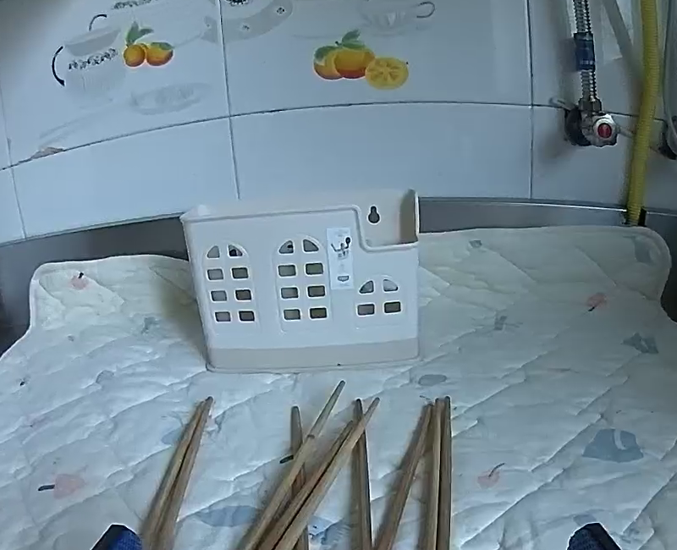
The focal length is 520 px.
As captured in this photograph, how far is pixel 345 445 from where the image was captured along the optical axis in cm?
32.7

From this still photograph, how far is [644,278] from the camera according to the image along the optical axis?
0.529 meters

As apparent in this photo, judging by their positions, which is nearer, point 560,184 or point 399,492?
point 399,492

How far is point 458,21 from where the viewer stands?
509mm

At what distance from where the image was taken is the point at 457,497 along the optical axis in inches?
11.18

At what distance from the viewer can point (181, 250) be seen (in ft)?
1.968

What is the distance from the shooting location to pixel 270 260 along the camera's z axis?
42.0 cm

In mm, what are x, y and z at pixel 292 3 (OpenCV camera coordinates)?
(-51, -305, 523)

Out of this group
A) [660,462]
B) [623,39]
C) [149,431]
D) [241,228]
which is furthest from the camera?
[623,39]

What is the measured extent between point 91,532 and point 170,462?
7.9 cm

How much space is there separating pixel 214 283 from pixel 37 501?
0.227 meters

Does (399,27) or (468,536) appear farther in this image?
(399,27)

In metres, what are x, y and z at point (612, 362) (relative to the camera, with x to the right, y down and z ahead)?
(0.247, 0.070, 0.420)

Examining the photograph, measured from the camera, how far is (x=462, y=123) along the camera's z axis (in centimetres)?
54.6

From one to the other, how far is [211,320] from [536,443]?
0.286 metres

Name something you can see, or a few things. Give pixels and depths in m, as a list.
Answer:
- cream utensil holder (302,282): 0.425 m
- quilted mat (607,400): 0.363 m

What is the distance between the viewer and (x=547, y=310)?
20.94 inches

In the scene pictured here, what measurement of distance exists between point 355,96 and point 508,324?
29.2 cm
